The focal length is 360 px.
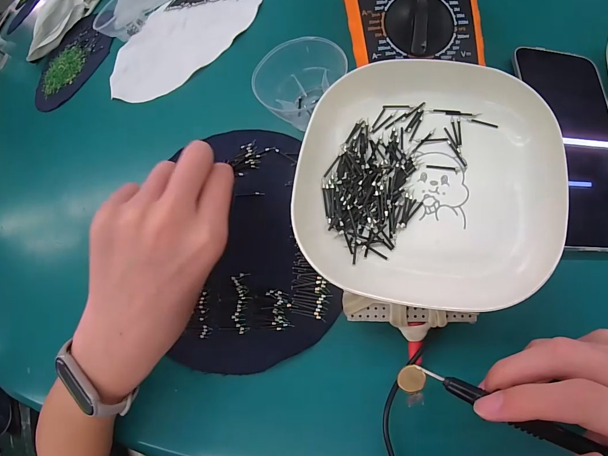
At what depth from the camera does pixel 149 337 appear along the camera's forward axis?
0.19 m

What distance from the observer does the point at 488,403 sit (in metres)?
0.12

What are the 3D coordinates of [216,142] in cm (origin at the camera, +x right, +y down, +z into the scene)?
(-7.2, -7.1, 28.4)

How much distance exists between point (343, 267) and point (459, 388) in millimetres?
91

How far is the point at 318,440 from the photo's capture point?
20.9cm

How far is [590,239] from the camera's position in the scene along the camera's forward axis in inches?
7.28

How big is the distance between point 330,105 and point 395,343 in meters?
0.15

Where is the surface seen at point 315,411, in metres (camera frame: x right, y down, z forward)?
(0.005, 0.122, 0.216)

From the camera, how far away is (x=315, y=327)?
22.8 cm

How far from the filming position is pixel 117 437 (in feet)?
0.81

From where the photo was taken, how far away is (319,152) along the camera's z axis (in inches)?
8.20

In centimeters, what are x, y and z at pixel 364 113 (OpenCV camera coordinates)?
(3.8, -7.5, 22.1)

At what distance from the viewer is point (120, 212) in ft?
0.58

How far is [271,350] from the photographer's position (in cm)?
23.2

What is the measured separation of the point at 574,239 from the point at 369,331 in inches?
6.14
